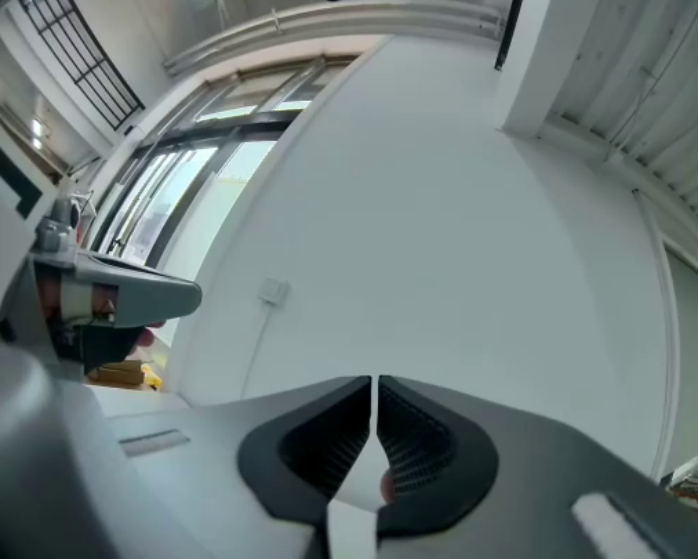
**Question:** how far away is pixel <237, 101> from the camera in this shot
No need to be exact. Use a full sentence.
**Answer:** Pixel <237, 101> appears at a camera distance of 216 cm.

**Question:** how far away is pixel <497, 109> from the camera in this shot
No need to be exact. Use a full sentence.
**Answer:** Pixel <497, 109> appears at a camera distance of 82 cm.

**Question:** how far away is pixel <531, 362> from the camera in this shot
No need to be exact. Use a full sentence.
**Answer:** Pixel <531, 362> appears at a camera distance of 47 cm.

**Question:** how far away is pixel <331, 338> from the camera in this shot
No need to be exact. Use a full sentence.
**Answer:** Pixel <331, 338> appears at a camera distance of 62 cm.

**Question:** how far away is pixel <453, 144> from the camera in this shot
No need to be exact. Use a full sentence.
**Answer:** Pixel <453, 144> appears at a camera distance of 80 cm.

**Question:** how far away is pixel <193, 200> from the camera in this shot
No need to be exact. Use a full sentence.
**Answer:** Pixel <193, 200> appears at a camera distance of 147 cm.

